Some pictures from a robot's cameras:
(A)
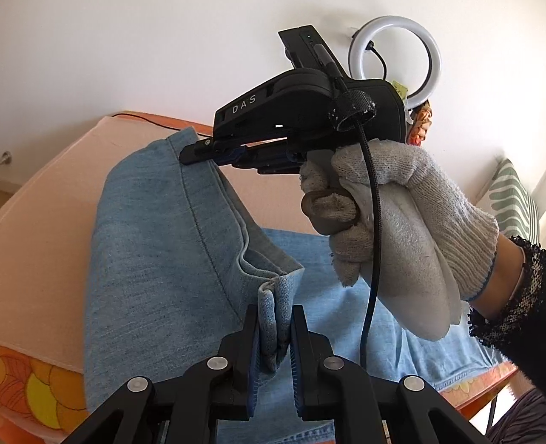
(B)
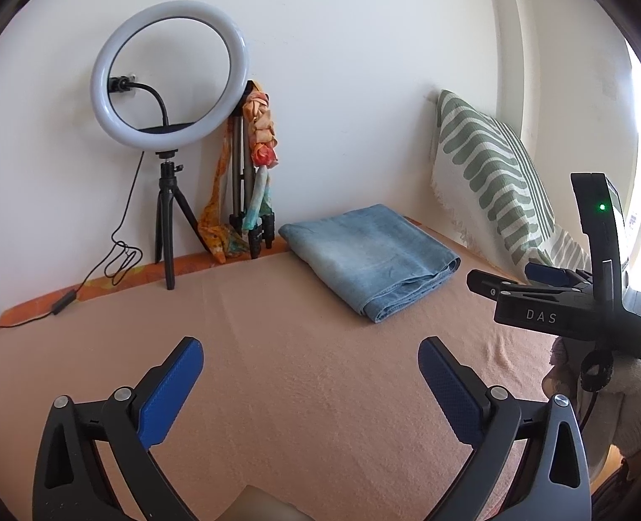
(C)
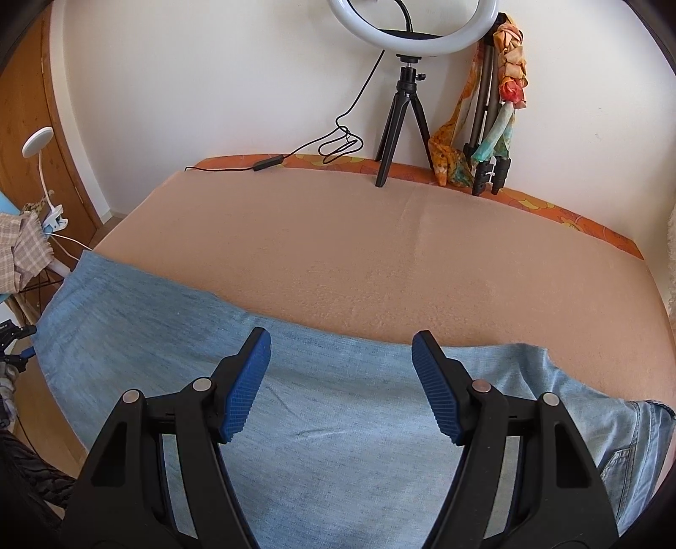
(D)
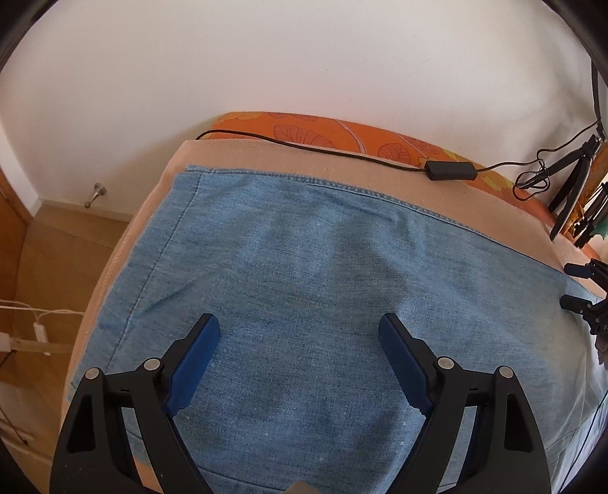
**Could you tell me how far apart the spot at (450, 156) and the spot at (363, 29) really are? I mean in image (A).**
56.4 centimeters

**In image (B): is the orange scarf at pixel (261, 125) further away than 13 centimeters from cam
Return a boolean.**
True

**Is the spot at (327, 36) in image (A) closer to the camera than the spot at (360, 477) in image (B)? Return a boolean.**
False

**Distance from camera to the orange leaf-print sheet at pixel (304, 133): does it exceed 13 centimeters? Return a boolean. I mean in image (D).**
True

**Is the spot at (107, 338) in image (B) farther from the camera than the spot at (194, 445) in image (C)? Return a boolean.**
True

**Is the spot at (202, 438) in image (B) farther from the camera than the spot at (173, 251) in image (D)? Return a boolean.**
True

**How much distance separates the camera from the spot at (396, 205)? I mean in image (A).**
13.3 centimeters

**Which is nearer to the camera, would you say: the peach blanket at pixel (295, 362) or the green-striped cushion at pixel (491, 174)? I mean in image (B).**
The peach blanket

